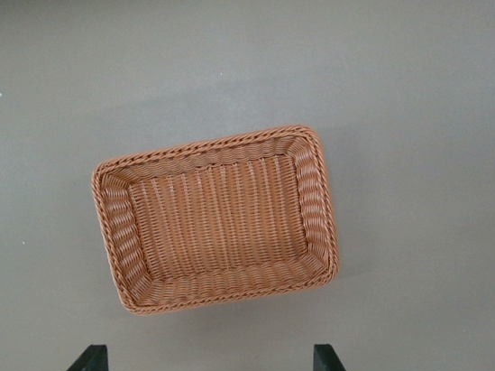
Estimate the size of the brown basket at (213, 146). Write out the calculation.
Real span ~ 34.7 cm
Edge pixels: (104, 242), (331, 200)
Span in the image = sqrt((331 - 104)**2 + (242 - 200)**2) = 231 px
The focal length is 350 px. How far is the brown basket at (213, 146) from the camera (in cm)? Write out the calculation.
Depth = focal length * real span / span in the image = 350 * 34.7 / 231 = 52.6 cm
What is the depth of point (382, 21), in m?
0.54
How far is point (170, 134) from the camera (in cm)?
56.8
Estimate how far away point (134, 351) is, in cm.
62.2
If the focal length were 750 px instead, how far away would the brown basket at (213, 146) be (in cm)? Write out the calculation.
Depth = focal length * real span / span in the image = 750 * 34.7 / 231 = 112.7 cm
